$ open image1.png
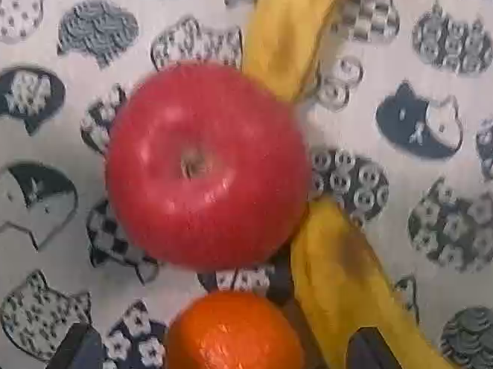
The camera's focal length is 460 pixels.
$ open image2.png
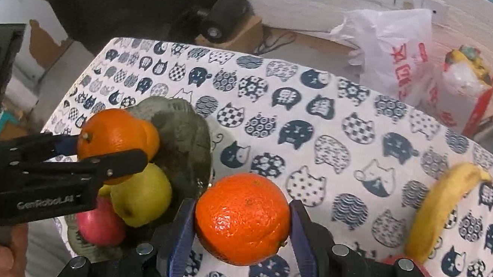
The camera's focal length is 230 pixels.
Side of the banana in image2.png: right.
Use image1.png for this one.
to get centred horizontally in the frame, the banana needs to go left.
